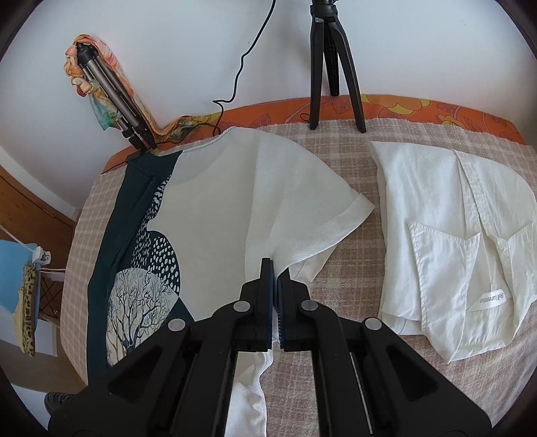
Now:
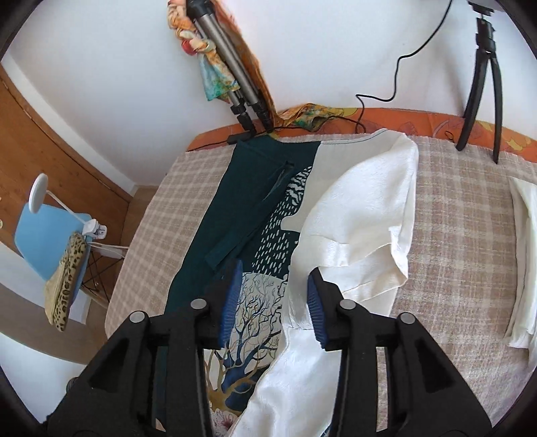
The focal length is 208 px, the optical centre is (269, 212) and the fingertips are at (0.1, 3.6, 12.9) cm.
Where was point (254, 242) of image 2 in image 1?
[132, 243]
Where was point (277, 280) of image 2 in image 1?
[144, 271]
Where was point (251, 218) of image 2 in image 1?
[128, 225]
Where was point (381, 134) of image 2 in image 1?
[227, 134]
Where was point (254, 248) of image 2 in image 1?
[132, 248]
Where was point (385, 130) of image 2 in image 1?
[232, 128]
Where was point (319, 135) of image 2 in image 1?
[184, 145]
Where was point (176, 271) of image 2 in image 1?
[90, 276]
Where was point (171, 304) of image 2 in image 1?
[90, 303]
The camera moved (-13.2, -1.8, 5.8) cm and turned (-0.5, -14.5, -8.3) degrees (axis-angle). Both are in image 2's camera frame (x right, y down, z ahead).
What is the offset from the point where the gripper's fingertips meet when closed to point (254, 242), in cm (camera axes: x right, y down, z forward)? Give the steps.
In image 1: (132, 243)
Lens distortion: too large to triangulate
Depth ≈ 27.3 cm
Right of the camera = (x − centre x) × depth / focal length = (254 − 269) × 27.3 / 208 = -2.0 cm
Down from the camera = (y − centre y) × depth / focal length = (242 − 212) × 27.3 / 208 = 3.9 cm
Offset = (right, down, depth) − fingertips = (-2.0, 3.9, 27.3) − (0.1, 3.6, 12.9) = (-2.1, 0.3, 14.4) cm
Between the fingers? no
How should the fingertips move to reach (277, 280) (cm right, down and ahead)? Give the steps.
In image 1: (144, 271)
Lens distortion: too large to triangulate
Depth ≈ 23.2 cm
Right of the camera ≈ 0.9 cm
Down from the camera ≈ 7.9 cm
Offset = (right, down, depth) − fingertips = (0.9, 7.9, 23.2) − (0.1, 3.6, 12.9) = (0.8, 4.3, 10.3) cm
Between the fingers? no
